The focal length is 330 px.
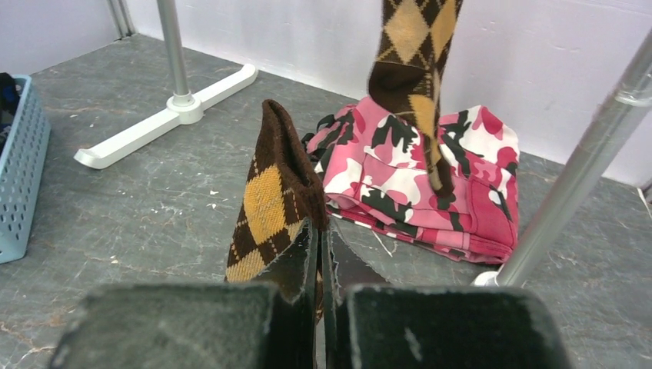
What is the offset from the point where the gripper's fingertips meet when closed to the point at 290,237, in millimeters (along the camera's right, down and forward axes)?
(-16, 9, 17)

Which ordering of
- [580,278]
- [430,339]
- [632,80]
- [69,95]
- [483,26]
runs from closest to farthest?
[430,339], [632,80], [580,278], [483,26], [69,95]

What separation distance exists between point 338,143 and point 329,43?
0.937 ft

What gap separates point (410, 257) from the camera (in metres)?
0.414

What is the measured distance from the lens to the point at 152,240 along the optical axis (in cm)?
39.9

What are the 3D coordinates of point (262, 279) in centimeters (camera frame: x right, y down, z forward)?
(-1.5, 2.3, 8.0)

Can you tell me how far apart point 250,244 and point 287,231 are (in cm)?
3.2

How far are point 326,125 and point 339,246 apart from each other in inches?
18.38

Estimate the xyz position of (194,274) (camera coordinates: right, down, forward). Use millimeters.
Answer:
(-146, 100, 372)

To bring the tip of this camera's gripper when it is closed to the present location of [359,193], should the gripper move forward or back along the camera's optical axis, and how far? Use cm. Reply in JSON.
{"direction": "forward", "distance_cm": 26.6}

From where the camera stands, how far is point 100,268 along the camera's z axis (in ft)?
1.203

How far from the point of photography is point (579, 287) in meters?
0.404

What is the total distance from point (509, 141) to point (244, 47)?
0.579 metres

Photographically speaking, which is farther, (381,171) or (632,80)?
(381,171)

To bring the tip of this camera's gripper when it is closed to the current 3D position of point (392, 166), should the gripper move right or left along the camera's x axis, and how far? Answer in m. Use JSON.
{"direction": "right", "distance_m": 0.102}

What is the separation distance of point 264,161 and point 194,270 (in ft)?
0.869

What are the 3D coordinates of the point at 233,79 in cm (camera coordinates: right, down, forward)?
(-17.9, -20.9, 65.4)

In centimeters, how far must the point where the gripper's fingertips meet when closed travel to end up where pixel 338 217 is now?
30.0

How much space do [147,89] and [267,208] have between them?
0.597 meters

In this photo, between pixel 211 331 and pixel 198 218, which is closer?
pixel 211 331

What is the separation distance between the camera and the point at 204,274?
0.373 meters

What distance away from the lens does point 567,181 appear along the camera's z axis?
0.253 metres

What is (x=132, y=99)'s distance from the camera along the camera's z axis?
1.995 ft

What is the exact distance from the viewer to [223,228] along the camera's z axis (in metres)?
0.421

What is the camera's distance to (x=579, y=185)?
0.248 m

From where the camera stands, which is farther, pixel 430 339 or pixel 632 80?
pixel 632 80

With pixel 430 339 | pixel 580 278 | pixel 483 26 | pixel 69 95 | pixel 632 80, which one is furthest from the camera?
pixel 69 95
